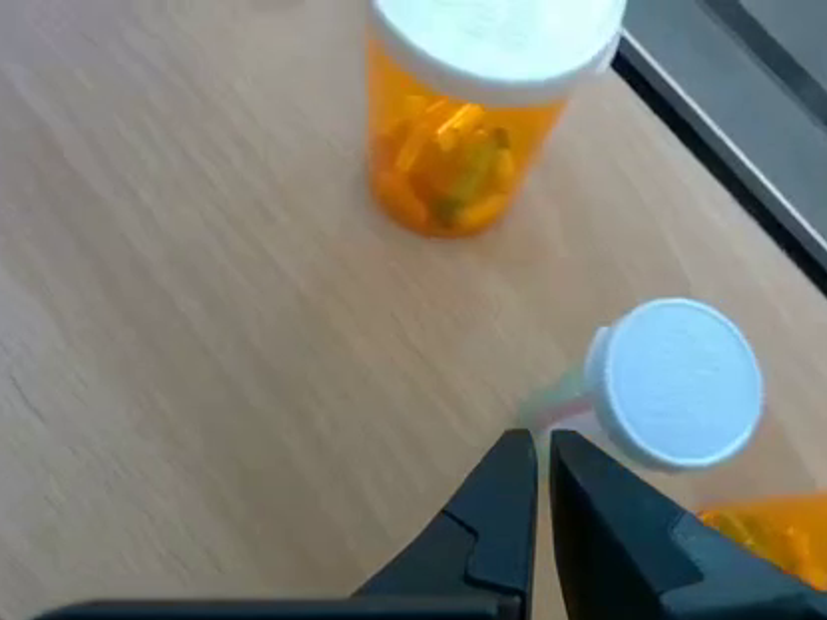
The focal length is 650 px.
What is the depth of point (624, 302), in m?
0.16
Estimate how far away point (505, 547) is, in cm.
6.7
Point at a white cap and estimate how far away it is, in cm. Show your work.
Location: (503, 52)
Edge pixels: (389, 52), (612, 52)
Size in pixels = 612 - 389 = 223 px
True size ≈ 3.5 cm
Distance = focal length × true size / size in pixels = 650 × 3.5 / 223 = 10.2 cm
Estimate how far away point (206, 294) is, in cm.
14.3
